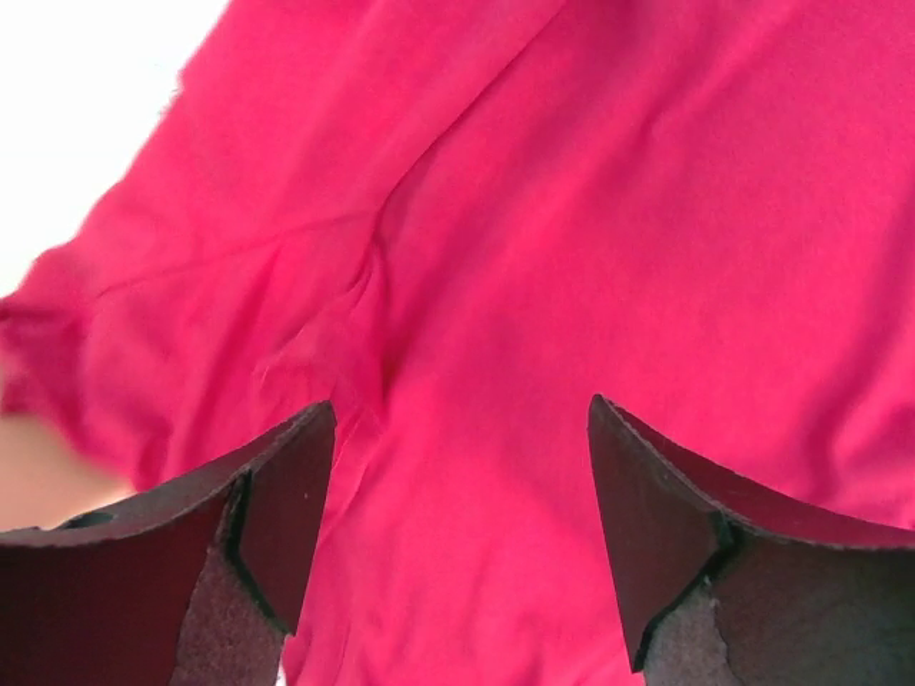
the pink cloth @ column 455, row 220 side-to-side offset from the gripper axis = 0.2cm to the left.
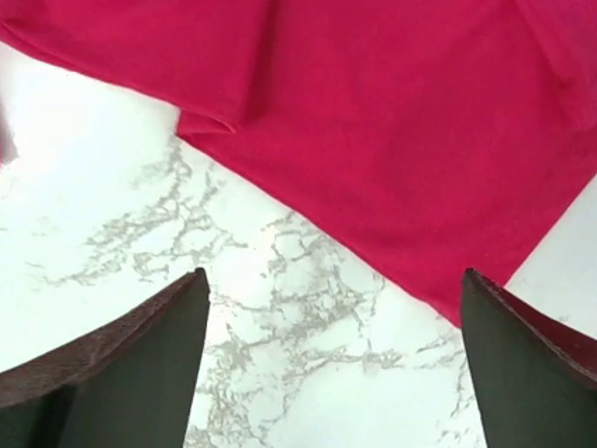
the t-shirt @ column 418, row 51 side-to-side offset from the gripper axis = 4.2cm to the right.
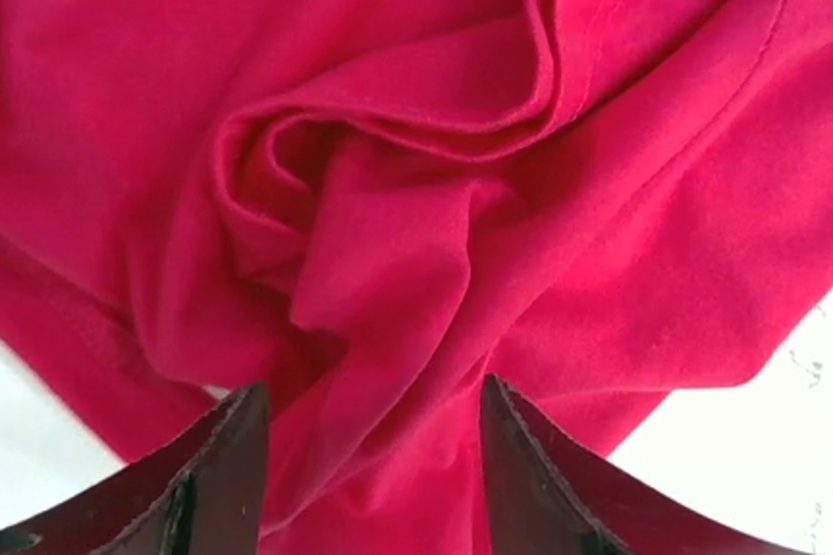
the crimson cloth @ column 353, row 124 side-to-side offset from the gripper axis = 0.4cm to the left.
